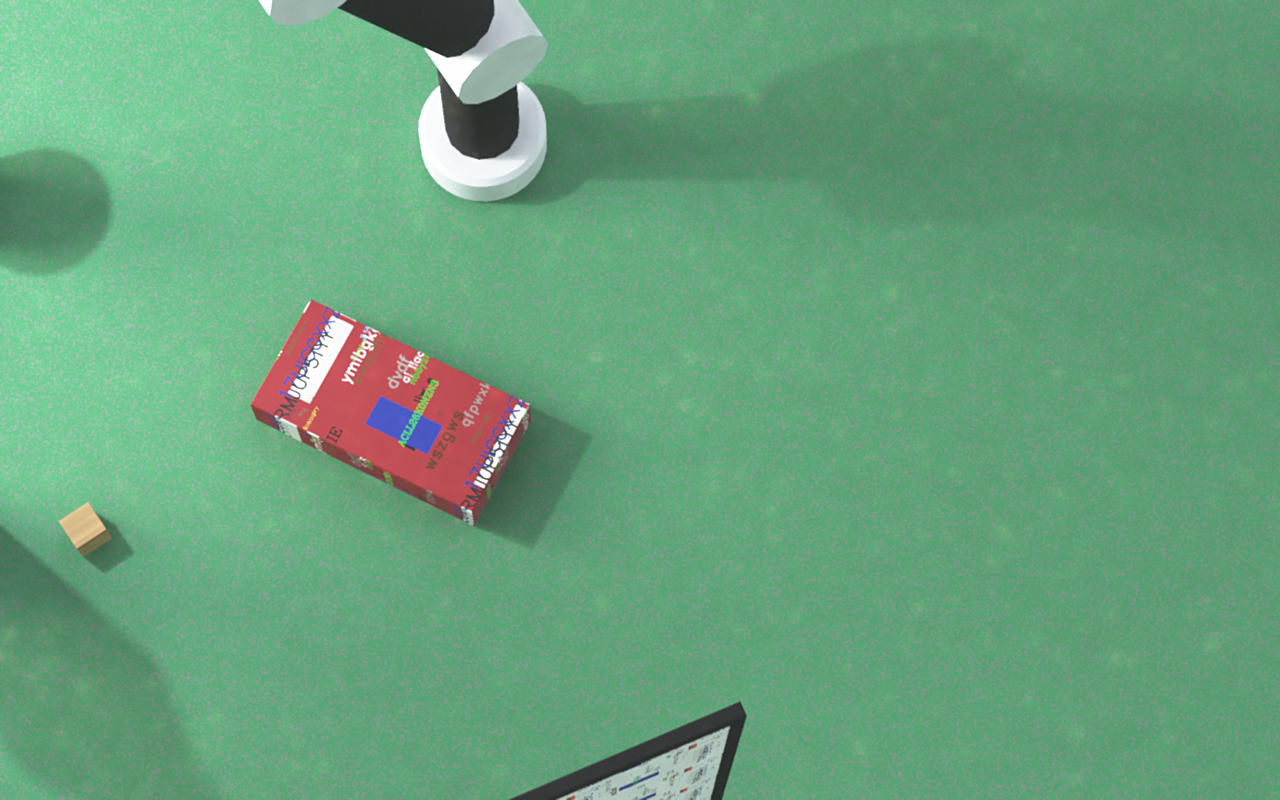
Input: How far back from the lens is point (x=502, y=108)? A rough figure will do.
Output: 1.7 m.
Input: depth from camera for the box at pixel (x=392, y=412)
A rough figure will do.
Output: 1.8 m.
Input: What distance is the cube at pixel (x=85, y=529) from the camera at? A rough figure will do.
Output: 1.7 m.
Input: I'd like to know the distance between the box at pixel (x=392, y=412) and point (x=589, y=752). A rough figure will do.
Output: 0.3 m.
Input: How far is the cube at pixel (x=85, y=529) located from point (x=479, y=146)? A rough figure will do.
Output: 0.4 m.
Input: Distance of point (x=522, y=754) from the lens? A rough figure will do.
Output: 1.7 m.
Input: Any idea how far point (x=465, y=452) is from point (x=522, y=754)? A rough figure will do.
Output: 0.2 m.
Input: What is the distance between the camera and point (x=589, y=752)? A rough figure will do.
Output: 1.7 m.
